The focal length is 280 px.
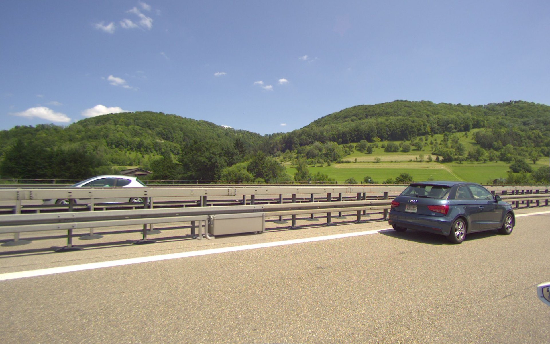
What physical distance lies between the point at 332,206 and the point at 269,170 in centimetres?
5979

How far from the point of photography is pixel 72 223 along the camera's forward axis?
5273mm

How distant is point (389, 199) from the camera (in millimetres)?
6800

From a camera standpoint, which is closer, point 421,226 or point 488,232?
point 421,226

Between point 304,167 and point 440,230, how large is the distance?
57.3 metres

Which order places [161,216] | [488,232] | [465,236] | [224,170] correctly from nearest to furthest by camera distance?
[161,216], [465,236], [488,232], [224,170]

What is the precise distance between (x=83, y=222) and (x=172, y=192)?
5.68ft

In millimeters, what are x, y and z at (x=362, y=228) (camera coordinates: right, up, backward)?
(2384, -1445, -7853)

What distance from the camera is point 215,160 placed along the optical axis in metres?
75.4

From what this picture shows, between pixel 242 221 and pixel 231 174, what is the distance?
56.6m

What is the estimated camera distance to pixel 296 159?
76695 mm

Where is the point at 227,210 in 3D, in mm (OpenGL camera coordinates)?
(-1218, -866, -6947)

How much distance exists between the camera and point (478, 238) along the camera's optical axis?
681 centimetres

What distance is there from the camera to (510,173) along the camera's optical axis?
6238cm

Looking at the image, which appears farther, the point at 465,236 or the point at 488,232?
the point at 488,232

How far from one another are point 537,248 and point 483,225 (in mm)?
1316

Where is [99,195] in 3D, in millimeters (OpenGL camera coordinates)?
(-3604, -425, -5735)

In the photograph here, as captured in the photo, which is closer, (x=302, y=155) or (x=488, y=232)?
(x=488, y=232)

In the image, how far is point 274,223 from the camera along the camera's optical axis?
28.7ft

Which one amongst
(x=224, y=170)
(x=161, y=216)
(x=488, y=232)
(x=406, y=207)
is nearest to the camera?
(x=161, y=216)

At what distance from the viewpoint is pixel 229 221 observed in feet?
30.2

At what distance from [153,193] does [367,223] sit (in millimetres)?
6158

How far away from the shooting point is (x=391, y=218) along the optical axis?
22.2 ft
